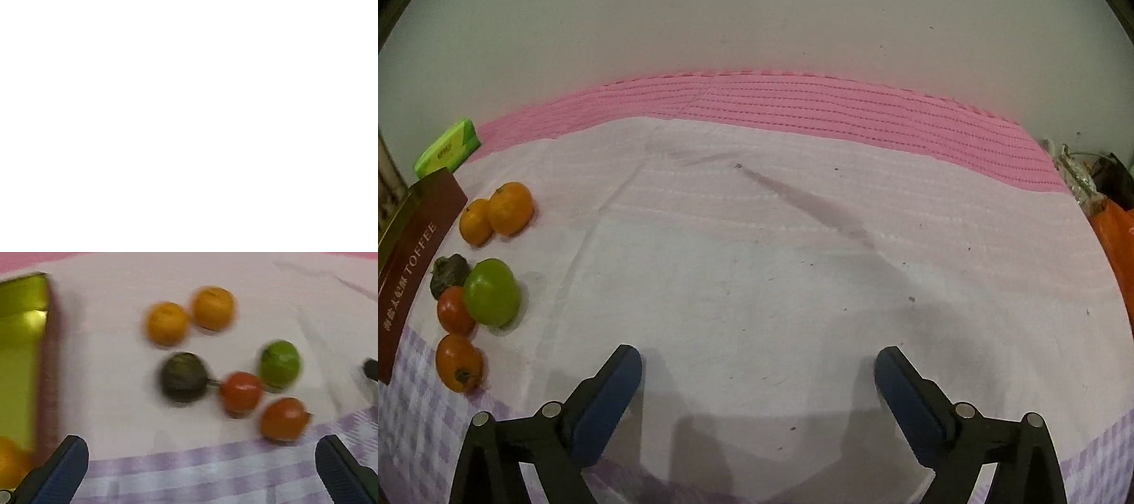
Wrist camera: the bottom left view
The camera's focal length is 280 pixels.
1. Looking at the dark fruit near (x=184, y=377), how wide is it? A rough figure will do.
4cm
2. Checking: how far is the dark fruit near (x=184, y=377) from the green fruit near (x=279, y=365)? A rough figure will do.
7cm
